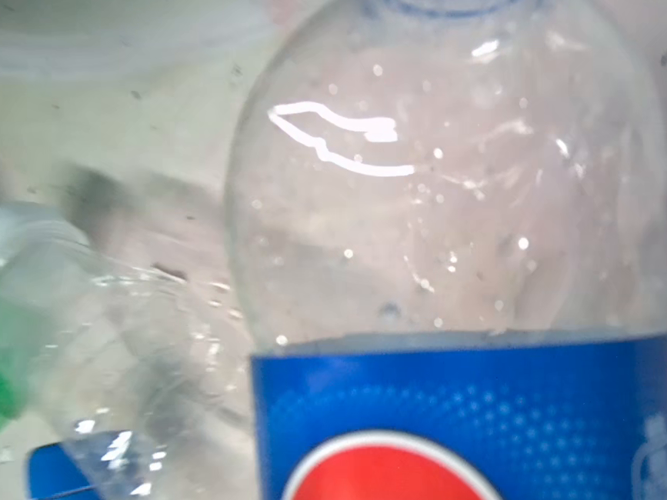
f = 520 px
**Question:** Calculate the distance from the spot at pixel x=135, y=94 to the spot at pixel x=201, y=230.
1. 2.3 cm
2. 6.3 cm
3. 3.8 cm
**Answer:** 2.

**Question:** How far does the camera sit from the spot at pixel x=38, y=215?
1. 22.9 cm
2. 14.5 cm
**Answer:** 1.

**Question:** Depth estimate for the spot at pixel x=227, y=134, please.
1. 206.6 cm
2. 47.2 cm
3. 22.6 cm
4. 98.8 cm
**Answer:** 3.

